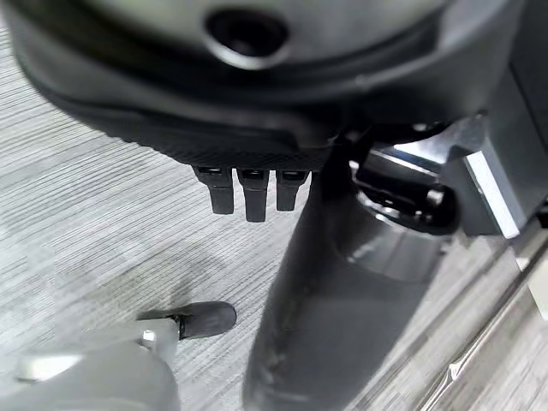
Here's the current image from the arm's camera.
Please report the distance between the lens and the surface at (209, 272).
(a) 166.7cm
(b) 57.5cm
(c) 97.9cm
(b) 57.5cm
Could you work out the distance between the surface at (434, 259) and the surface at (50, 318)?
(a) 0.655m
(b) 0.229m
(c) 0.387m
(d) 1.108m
(a) 0.655m
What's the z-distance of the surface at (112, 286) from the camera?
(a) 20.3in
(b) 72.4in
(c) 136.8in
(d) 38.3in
(a) 20.3in
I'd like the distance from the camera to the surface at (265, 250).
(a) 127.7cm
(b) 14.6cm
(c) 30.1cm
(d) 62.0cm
(d) 62.0cm
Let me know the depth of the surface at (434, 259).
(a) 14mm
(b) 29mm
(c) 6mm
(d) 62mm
(d) 62mm
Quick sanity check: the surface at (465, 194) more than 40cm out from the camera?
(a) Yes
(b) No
(a) Yes
